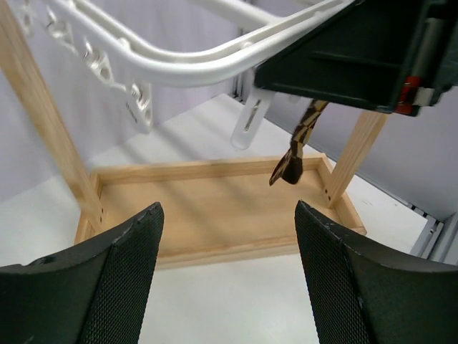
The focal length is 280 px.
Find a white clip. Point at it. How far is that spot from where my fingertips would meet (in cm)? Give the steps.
Where the fingertips would meet: at (227, 207), depth ~ 14.9 cm
White clip: at (260, 98), depth ~ 18.9 cm
Ahead = object depth - fingertip depth = 18.9 - 14.9 = 4.0 cm
Right of the fingertips ~ 2.1 cm
Down from the fingertips ~ -6.9 cm
Distance = sqrt(ahead**2 + right**2 + down**2) = sqrt(4.0**2 + 2.1**2 + (-6.9)**2) = 8.2 cm
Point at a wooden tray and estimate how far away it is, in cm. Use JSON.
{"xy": [225, 214], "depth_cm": 62.5}
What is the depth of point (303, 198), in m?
0.674
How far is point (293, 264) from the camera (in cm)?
56.4
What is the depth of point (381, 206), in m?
0.682
